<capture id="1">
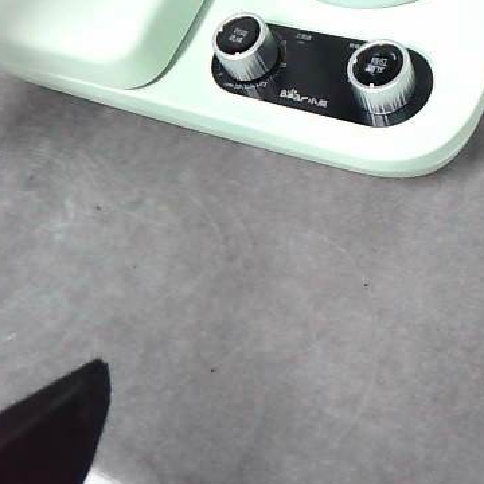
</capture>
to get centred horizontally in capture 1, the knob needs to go left.
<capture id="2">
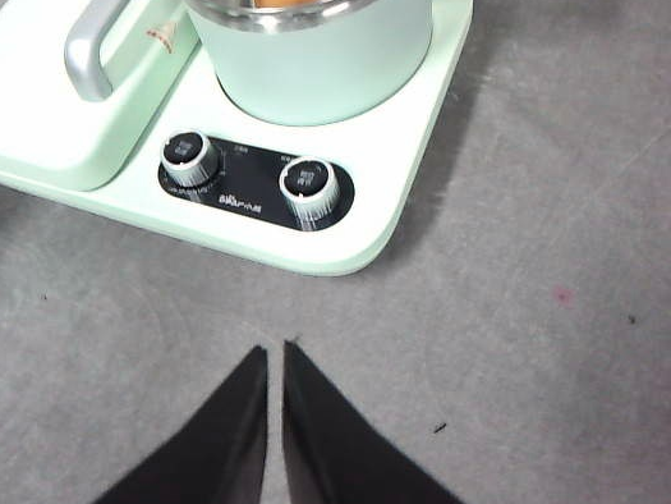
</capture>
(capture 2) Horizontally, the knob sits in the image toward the left.
